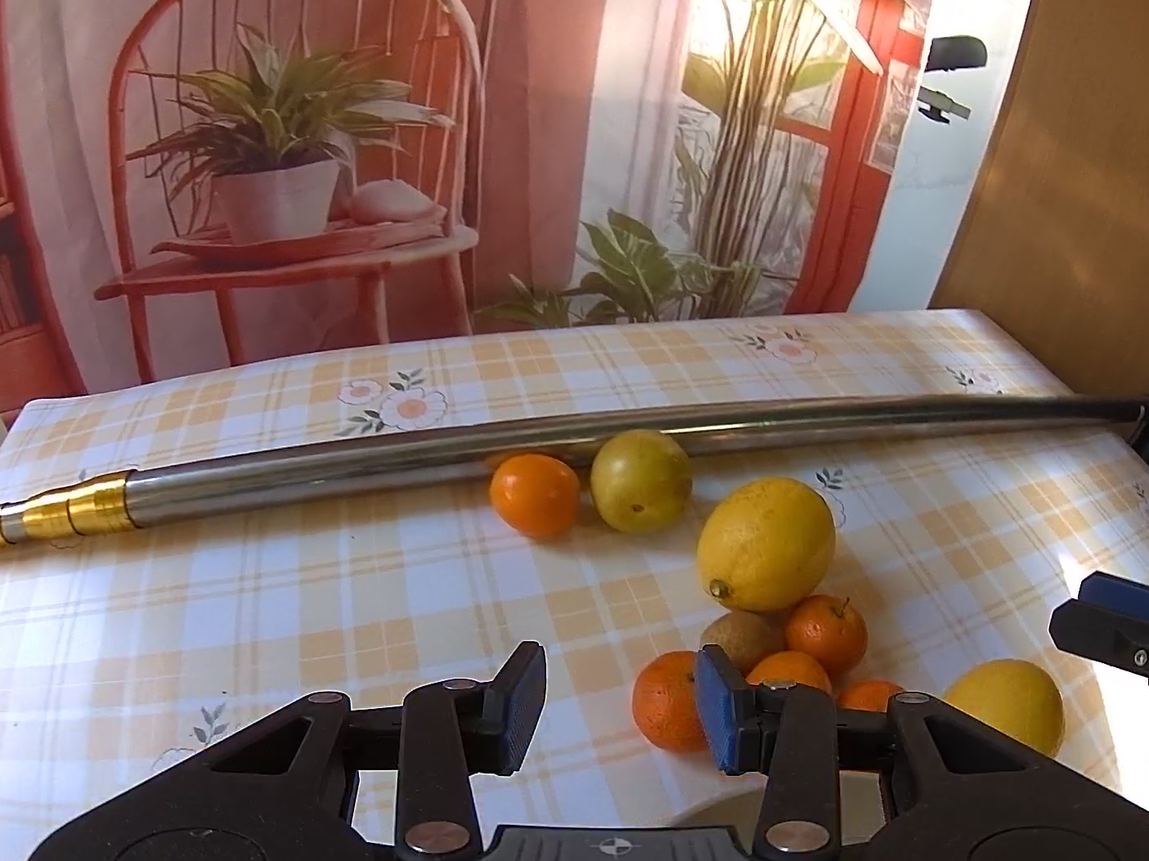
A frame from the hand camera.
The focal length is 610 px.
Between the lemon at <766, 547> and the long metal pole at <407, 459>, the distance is 6 in.
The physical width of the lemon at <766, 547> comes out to 2 in.
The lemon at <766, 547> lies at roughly 9 in from the camera.
